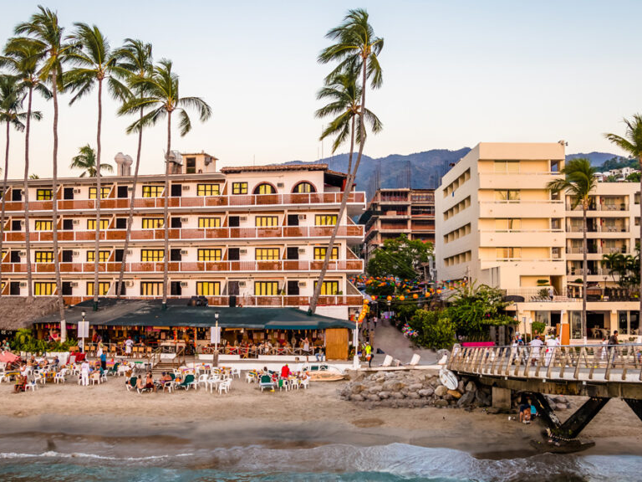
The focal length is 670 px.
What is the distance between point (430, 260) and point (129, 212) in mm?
40252

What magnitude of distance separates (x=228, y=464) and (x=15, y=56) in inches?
1360

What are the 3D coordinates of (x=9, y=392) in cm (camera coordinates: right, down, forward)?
(-1393, 675, 2981)

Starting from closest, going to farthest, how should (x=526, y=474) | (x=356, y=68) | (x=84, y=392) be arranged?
(x=526, y=474)
(x=84, y=392)
(x=356, y=68)

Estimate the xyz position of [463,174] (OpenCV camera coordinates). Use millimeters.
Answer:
(12252, -5711, 57203)

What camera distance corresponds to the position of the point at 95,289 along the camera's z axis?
4449cm

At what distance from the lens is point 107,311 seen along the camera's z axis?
4180cm

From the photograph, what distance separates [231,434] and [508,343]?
27.3m

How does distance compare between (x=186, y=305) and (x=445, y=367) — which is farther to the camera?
(x=186, y=305)

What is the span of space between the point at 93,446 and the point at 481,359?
1515cm

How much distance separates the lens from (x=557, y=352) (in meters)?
23.1

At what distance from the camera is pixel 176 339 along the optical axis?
43106mm

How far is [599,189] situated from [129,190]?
42.0 m

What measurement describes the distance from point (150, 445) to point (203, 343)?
1873 centimetres

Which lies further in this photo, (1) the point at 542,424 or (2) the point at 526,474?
(1) the point at 542,424

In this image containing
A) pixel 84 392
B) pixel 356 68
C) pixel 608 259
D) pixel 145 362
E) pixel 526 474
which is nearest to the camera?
pixel 526 474

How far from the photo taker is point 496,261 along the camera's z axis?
169 ft

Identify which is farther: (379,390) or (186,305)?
(186,305)

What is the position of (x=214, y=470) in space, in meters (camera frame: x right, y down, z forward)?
(-3.26, 7.02, 20.36)

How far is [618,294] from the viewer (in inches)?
1987

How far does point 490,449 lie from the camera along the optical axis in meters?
22.3

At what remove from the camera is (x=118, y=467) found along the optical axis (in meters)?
20.8

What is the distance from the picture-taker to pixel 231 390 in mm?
29974
